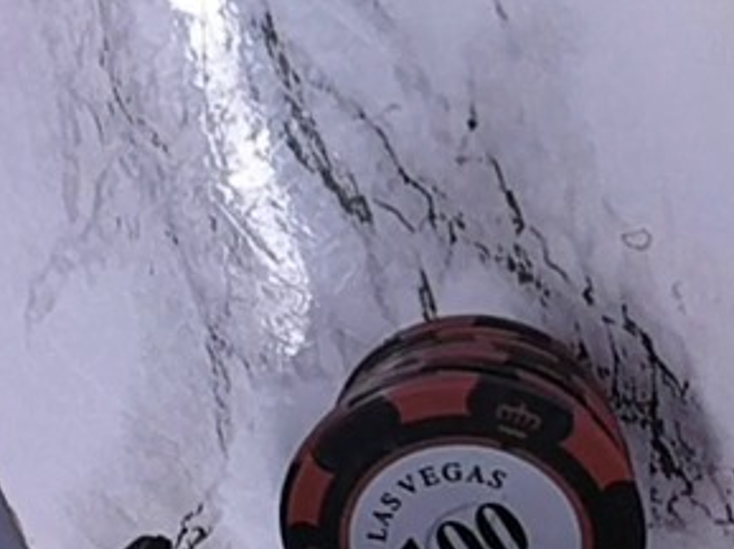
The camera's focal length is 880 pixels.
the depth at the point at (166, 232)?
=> 0.121 metres
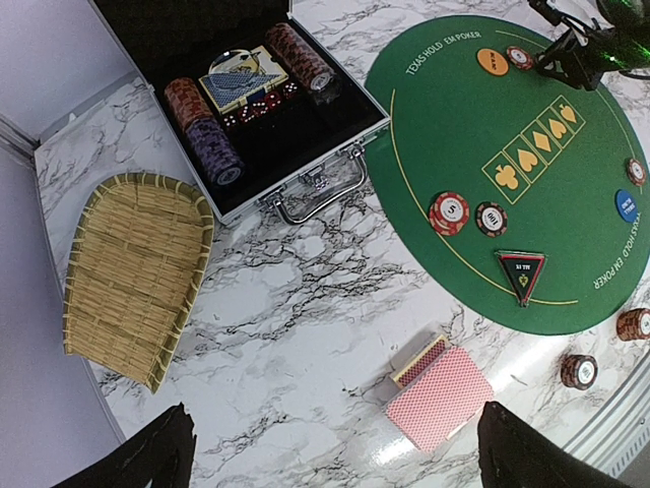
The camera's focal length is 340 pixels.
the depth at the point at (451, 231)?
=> 0.347 metres
